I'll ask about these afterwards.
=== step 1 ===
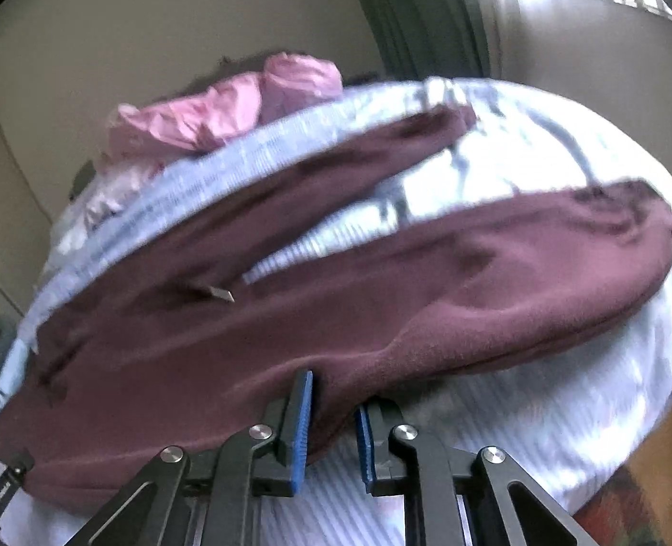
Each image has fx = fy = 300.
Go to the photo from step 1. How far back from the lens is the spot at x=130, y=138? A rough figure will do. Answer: 0.69 m
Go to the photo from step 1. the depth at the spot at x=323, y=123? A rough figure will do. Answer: 0.63 m
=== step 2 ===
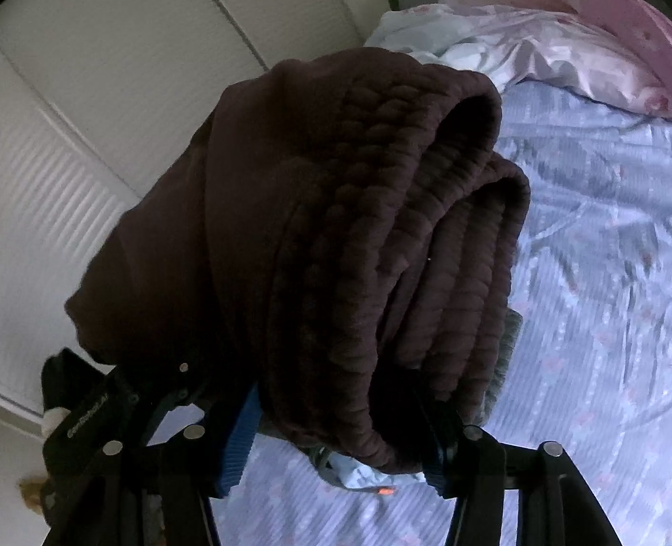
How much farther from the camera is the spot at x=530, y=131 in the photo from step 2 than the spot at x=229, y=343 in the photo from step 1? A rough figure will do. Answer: 0.13 m
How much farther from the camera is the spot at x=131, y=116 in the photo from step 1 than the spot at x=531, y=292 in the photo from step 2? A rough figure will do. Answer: 0.40 m
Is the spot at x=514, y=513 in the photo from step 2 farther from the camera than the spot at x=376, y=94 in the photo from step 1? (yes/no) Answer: No
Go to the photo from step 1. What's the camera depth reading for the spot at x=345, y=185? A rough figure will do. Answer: 0.34 m
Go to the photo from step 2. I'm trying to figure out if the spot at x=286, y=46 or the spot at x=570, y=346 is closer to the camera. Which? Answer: The spot at x=570, y=346
